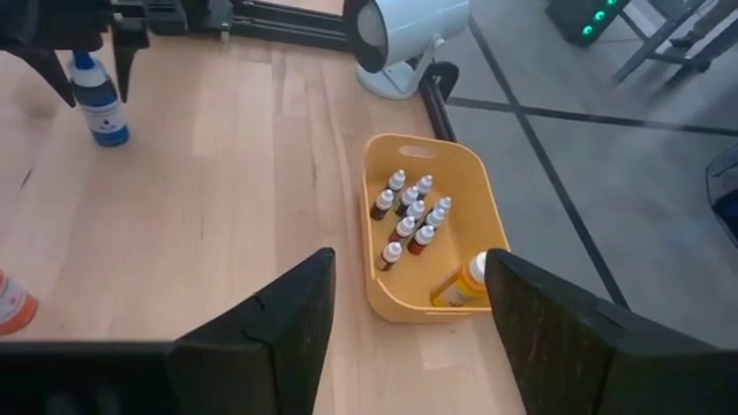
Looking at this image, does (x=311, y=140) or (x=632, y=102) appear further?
(x=632, y=102)

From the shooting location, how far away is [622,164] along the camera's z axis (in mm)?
2162

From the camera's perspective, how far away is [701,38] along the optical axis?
295.6 centimetres

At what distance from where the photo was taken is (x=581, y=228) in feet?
5.76

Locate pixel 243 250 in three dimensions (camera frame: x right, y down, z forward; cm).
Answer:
(-12.9, 4.9, 38.6)

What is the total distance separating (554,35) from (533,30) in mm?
192

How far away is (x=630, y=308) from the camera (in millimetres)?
1575

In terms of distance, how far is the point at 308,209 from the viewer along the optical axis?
17.15 inches

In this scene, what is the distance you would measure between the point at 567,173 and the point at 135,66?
6.598ft

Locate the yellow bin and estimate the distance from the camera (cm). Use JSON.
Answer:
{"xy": [459, 173], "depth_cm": 46.0}

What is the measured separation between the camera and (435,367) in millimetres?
375

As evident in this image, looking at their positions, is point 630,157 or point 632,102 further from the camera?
point 632,102

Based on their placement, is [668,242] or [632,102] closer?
[668,242]

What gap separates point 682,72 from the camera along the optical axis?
314.6 centimetres

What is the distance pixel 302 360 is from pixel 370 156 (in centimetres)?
36.3

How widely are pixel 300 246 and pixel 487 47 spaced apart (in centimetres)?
249.7

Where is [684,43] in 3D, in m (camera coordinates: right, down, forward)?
(2.501, -1.270, 2.935)

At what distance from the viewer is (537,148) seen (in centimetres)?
201.4
